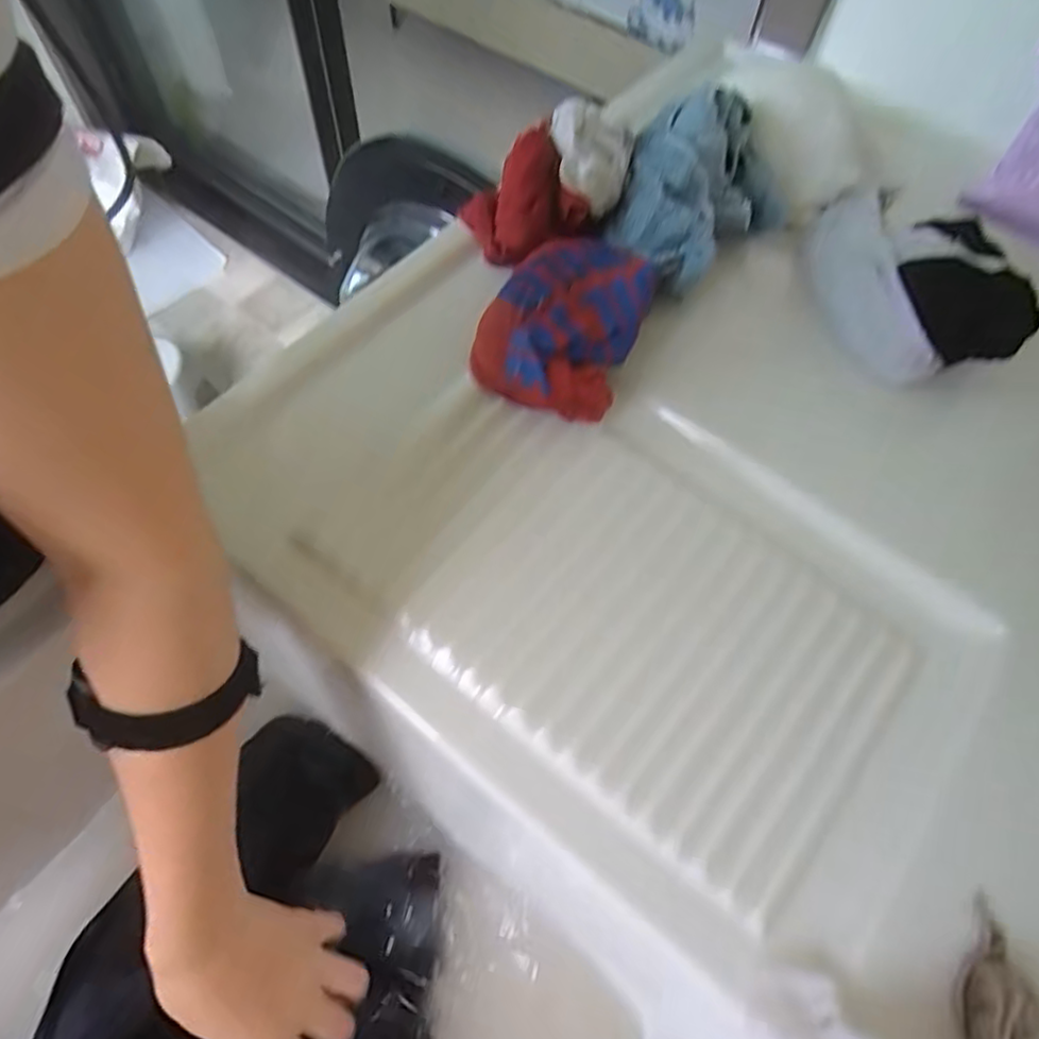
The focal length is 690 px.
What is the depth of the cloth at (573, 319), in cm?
46.5
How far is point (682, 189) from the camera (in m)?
0.48
